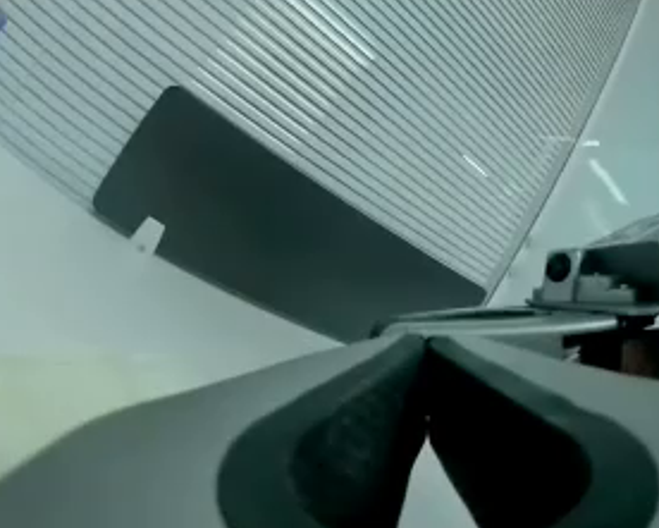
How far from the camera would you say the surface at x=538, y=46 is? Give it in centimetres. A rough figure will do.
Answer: 66
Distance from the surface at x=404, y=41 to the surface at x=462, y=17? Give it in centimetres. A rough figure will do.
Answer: 16
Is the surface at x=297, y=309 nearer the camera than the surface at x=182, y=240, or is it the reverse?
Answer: surface at x=182, y=240
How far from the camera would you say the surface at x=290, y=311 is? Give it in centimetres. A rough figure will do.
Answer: 69
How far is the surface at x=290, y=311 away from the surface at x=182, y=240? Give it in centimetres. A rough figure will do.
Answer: 22
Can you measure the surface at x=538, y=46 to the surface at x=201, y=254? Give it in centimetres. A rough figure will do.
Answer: 87
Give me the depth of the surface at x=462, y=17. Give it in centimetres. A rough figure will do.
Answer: 60
